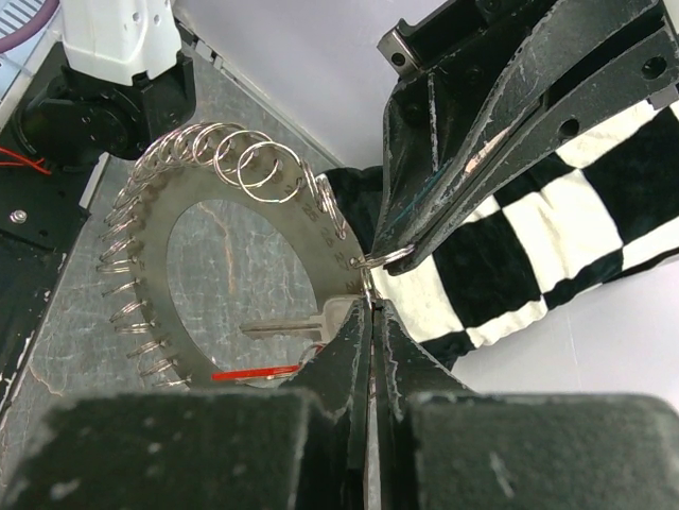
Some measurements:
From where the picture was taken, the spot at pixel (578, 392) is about 76.0 cm away.
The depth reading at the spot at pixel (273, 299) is 58.4 cm.
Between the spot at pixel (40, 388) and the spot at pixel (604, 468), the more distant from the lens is the spot at pixel (40, 388).
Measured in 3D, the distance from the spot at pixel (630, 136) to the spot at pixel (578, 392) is 43.4 cm.
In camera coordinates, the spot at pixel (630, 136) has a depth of 60.3 cm.
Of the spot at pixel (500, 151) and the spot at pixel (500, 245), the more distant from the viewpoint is the spot at pixel (500, 245).
